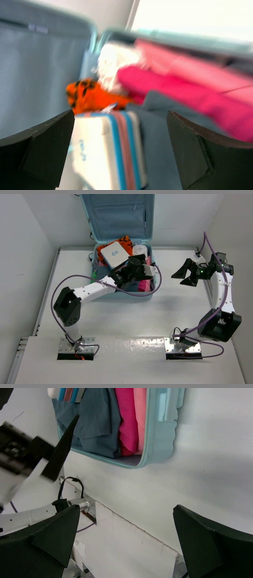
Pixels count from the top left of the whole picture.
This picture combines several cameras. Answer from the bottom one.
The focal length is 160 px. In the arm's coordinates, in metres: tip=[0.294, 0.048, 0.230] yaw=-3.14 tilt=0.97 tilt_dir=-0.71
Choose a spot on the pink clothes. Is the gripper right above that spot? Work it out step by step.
Pink clothes: at (128, 419)
Going straight down, the gripper lands at: (217, 472)
Gap right in the picture ~ -0.145 m
Gap up in the picture ~ 0.100 m
Picture right, in the arm's axes = (cos(yaw), sin(yaw)) = (cos(-3.14), sin(-3.14)) = (-1.000, -0.002)
Picture up, in the arm's axes = (-sin(yaw), cos(yaw)) = (0.002, -1.000)
Move = gap right * picture right + gap up * picture up = -0.145 * (-1.000, -0.002) + 0.100 * (0.002, -1.000) = (0.145, -0.100) m
Target = tip + move = (0.294, 0.048) + (0.145, -0.100) = (0.439, -0.052) m
Length of the move = sqrt(0.145**2 + (-0.100)**2) = 0.176 m
Lined up (within 0.02 m)? 0.176 >= 0.02, so no
